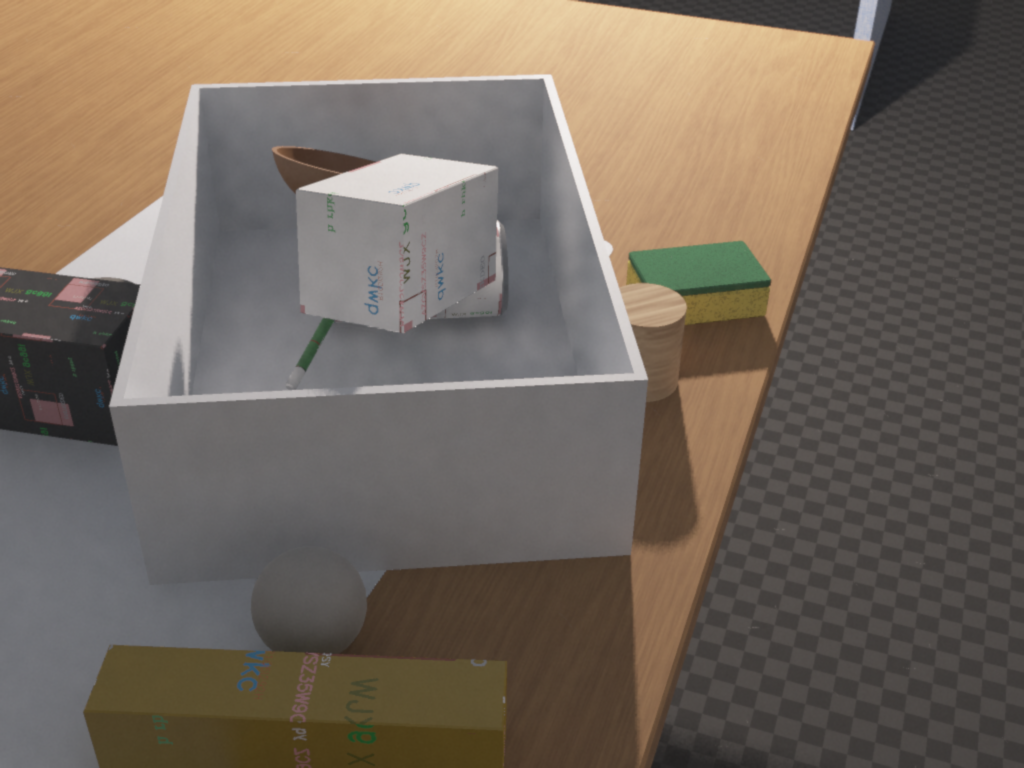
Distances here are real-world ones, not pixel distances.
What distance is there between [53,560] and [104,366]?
11.5 cm

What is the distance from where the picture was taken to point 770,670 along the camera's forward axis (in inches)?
58.60

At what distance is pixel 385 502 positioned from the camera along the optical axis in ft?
2.124

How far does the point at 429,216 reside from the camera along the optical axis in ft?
2.297

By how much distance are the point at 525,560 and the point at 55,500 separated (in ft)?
0.898

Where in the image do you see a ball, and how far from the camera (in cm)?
(309,602), 59.0 cm

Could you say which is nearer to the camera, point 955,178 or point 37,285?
point 37,285

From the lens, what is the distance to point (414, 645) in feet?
2.081

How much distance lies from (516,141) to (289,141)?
16.9 cm

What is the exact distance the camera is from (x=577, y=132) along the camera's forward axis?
1.120m

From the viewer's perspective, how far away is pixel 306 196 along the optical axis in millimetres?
697

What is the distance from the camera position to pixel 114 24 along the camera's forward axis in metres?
1.316

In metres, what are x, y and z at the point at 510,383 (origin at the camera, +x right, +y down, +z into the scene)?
(-0.001, 0.000, 0.613)

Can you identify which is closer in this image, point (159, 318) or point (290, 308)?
point (159, 318)

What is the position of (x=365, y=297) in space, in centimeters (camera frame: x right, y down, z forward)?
(-8.2, -4.9, 70.2)

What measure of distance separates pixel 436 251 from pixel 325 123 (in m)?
0.252

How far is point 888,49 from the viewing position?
10.075 feet

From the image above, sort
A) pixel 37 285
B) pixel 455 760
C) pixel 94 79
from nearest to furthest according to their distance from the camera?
1. pixel 455 760
2. pixel 37 285
3. pixel 94 79
